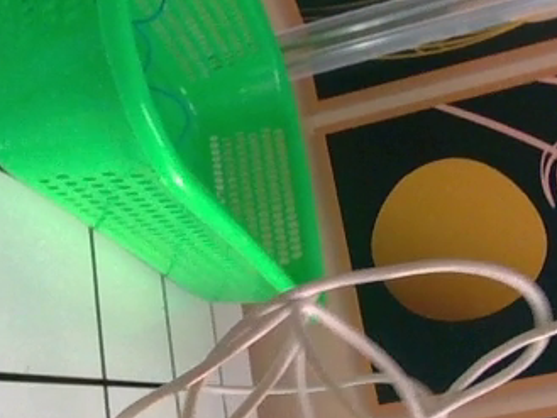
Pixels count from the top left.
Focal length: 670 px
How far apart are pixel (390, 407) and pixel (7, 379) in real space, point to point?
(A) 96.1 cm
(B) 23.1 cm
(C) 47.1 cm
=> C
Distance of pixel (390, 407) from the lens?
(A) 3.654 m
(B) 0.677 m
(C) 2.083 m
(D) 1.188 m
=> B
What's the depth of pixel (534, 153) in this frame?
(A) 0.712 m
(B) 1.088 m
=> A
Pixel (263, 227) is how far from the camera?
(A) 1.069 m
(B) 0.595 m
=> B
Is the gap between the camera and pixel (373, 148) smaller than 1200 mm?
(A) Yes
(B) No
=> A
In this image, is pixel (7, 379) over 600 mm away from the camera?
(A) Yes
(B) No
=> B
